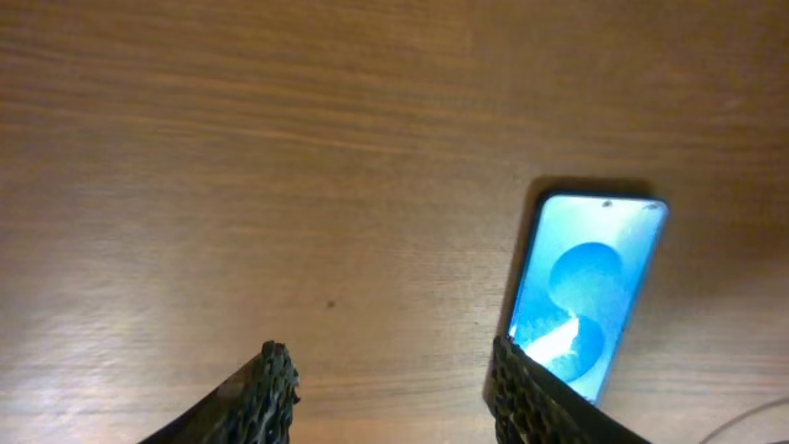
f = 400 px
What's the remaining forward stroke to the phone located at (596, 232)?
~4.9 in
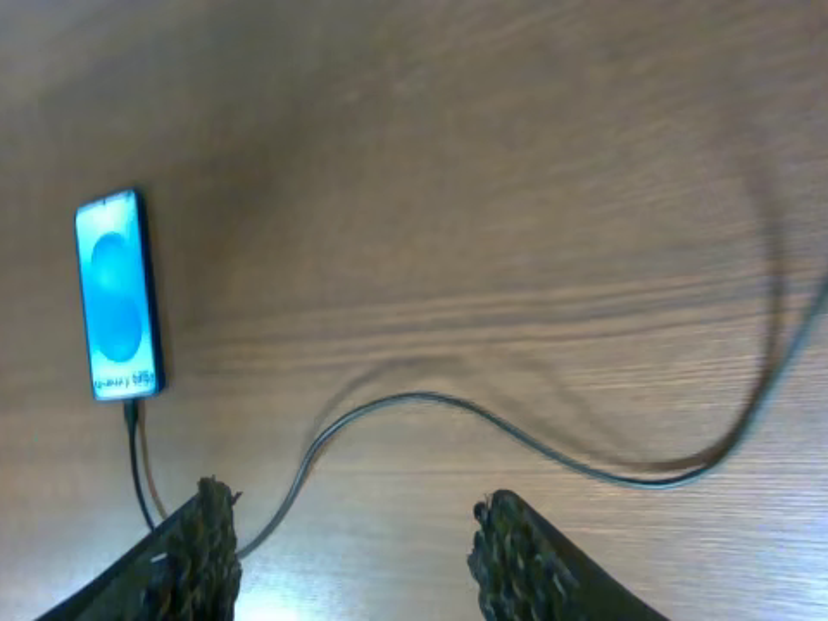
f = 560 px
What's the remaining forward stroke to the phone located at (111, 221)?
~14.0 in
